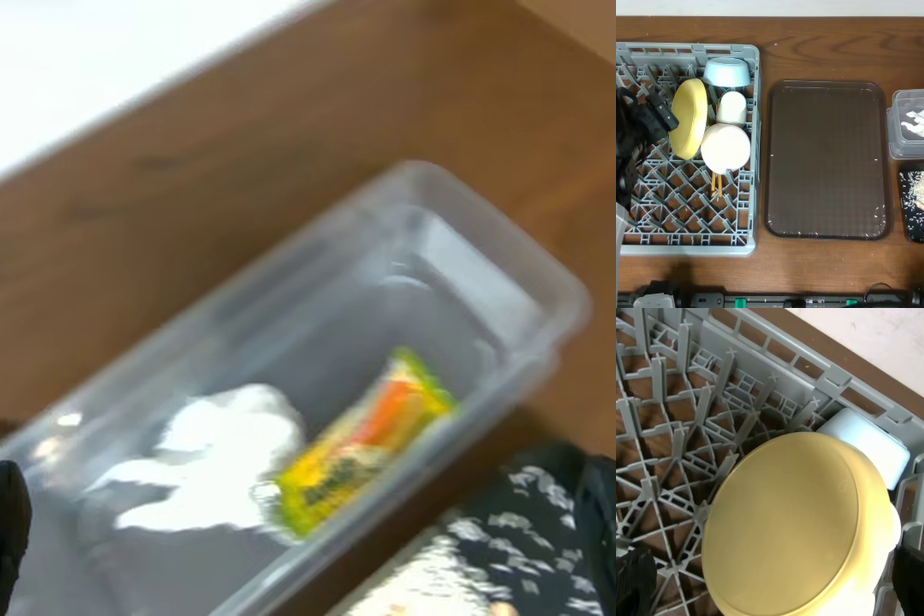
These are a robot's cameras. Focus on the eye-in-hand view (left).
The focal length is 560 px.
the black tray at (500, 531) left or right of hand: right
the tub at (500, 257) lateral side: right
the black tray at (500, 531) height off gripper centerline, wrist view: 7.4 inches down
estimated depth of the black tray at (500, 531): 12.9 inches
